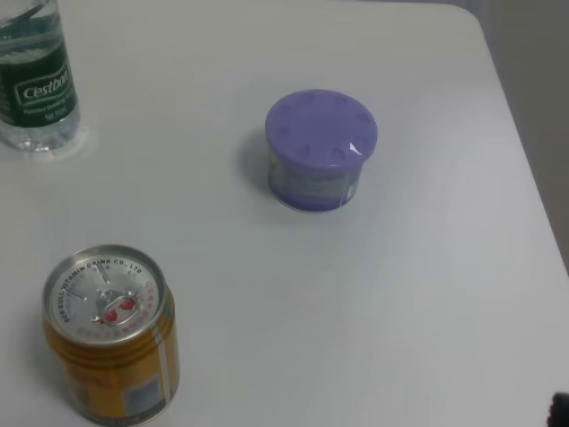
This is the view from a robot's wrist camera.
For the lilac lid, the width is 75 mm.
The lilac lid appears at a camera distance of 457 mm.
